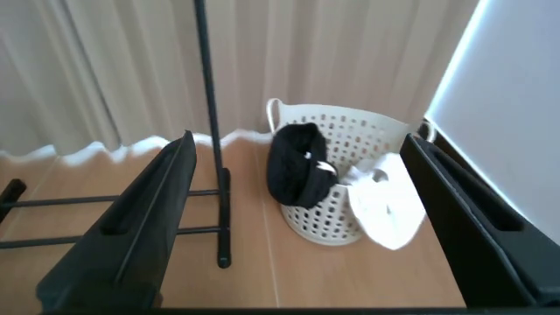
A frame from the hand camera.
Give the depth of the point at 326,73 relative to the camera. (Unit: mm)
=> Close to 1166 mm.
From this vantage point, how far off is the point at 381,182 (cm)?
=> The point at 381,182 sits about 68.8 cm away.
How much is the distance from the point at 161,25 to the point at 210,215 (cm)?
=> Close to 67.2 cm.
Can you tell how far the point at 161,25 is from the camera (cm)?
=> Close to 96.2 cm.
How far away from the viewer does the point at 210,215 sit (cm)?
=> I'd say 99.9 cm.
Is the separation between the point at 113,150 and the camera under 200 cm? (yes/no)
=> yes
